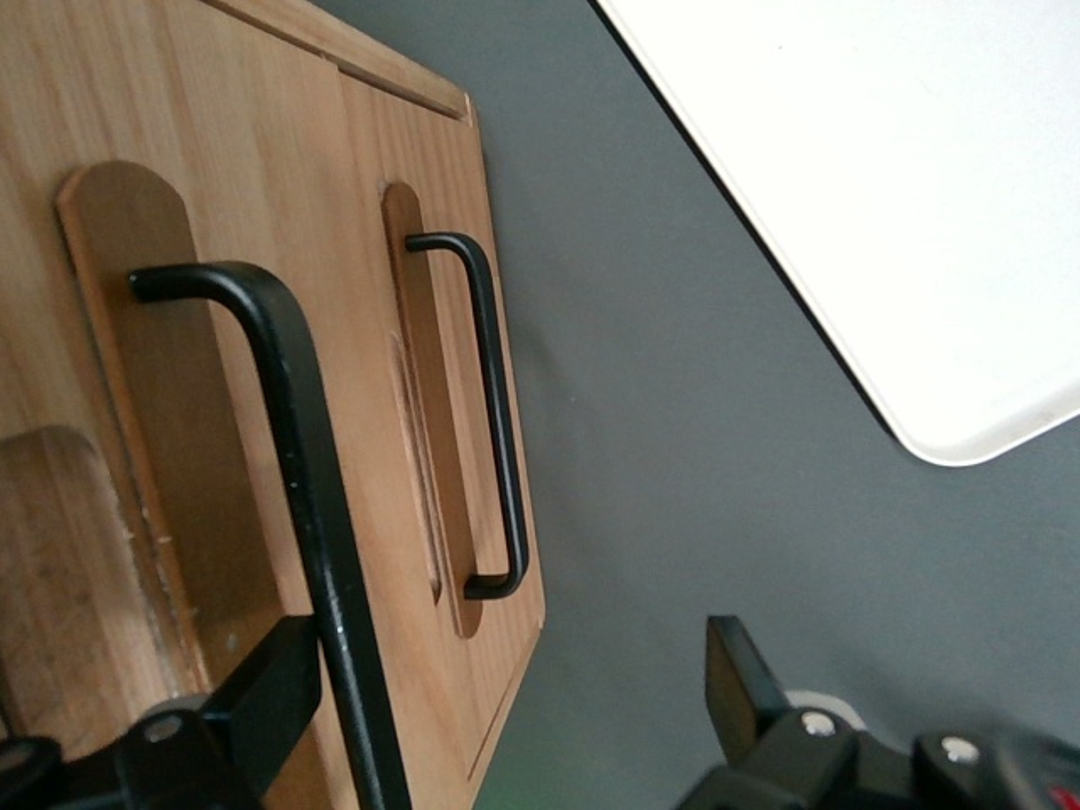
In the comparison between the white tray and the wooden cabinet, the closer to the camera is the wooden cabinet.
